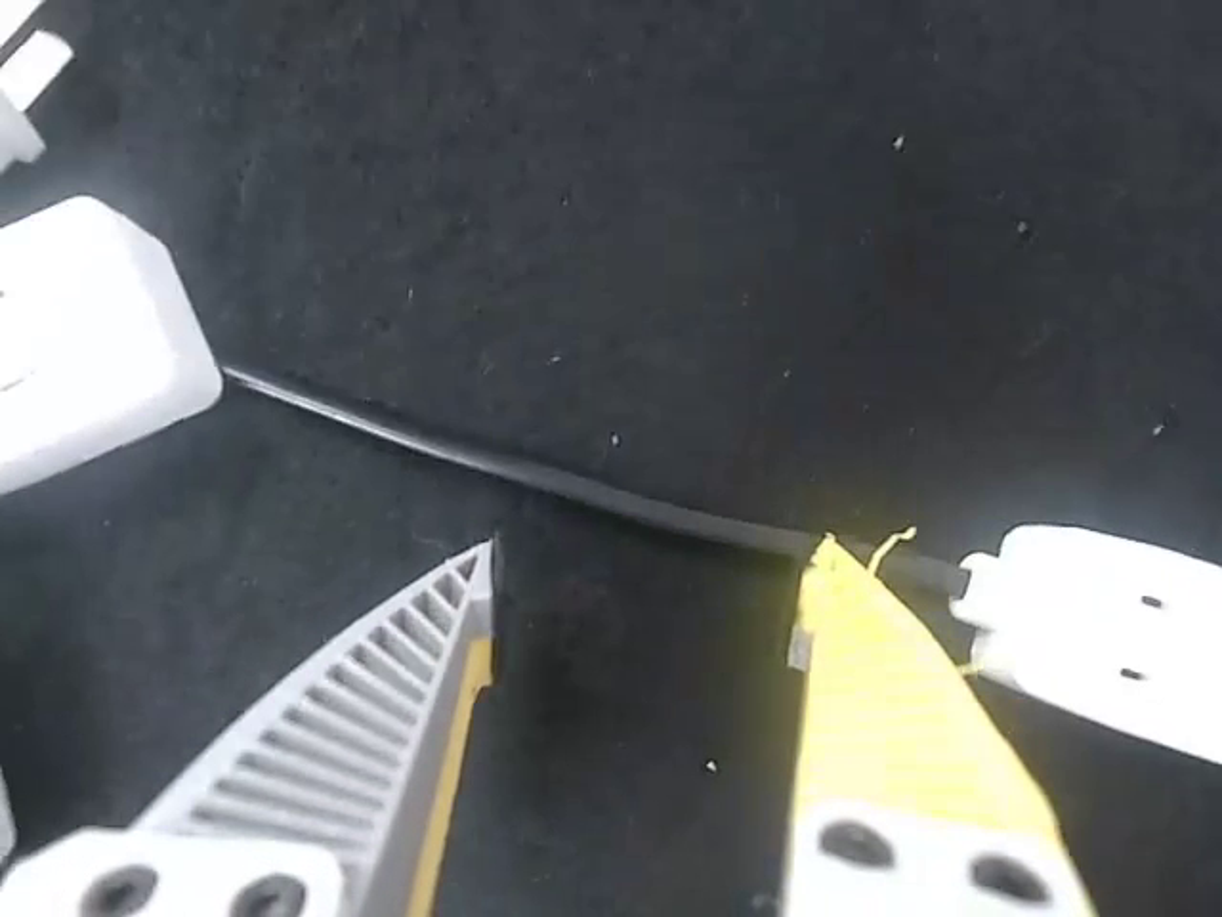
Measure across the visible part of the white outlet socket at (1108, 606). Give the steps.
Actual span ≈ 3.0 cm
Opposite edges: (1075, 713), (1129, 540)
Span in the image = sqrt((1129 - 1075)^2 + (713 - 540)^2) = 181 px
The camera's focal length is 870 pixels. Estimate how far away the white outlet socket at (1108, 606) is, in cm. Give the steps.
Distance from the camera = focal length * actual span / span in the image = 870 * 3.0 / 181 = 14.4 cm
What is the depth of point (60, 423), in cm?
12.1
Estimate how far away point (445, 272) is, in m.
0.152
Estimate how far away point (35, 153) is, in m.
0.140
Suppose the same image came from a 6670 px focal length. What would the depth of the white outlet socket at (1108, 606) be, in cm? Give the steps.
Distance from the camera = focal length * actual span / span in the image = 6670 * 3.0 / 181 = 110.6 cm
